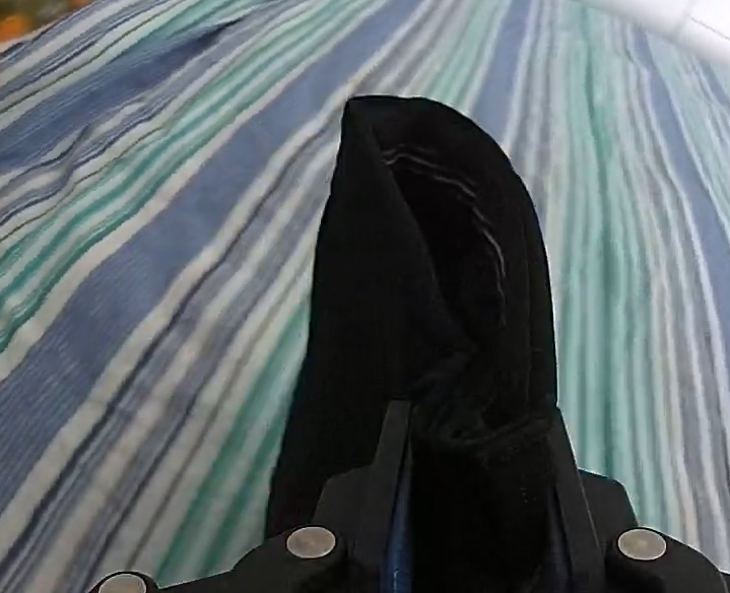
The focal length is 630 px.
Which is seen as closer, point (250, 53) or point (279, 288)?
point (279, 288)

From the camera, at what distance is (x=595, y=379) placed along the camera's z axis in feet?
1.610

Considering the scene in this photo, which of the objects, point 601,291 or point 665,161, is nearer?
point 601,291

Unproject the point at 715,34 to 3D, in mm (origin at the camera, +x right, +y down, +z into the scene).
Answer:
(1280, -985, 1929)

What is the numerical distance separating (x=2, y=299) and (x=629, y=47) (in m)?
1.397

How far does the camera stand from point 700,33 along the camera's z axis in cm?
195.1

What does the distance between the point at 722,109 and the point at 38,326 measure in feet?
4.493

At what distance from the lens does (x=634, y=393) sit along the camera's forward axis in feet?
1.604

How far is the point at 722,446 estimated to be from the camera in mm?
467

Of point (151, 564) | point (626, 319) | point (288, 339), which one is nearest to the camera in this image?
point (151, 564)

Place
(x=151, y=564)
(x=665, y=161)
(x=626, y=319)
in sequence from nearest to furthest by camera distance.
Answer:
(x=151, y=564)
(x=626, y=319)
(x=665, y=161)

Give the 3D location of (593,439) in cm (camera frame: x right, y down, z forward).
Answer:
(17.0, 11.0, 44.5)

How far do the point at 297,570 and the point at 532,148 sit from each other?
746 millimetres

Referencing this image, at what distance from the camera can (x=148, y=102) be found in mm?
580

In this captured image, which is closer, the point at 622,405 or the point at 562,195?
the point at 622,405

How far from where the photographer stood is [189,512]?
32.9 centimetres

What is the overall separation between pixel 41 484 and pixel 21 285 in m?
0.152

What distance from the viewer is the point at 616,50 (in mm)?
1242

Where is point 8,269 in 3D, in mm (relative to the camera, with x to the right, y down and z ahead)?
(-259, -15, 400)

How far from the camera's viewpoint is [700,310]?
59.5cm

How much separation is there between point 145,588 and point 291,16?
83.6cm

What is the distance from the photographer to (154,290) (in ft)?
1.429

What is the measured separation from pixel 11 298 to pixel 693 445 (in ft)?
1.757
